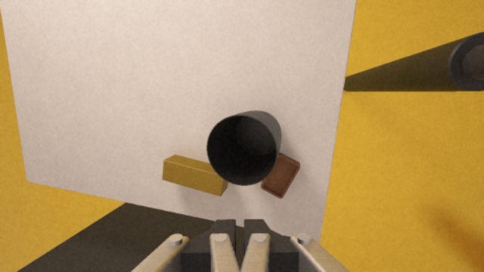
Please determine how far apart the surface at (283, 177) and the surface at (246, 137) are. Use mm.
~117 mm.
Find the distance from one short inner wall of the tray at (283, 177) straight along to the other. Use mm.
~78 mm.
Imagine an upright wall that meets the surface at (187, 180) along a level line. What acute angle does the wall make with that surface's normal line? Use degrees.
~0°.
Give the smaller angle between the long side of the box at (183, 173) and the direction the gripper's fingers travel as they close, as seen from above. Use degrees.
~10°.
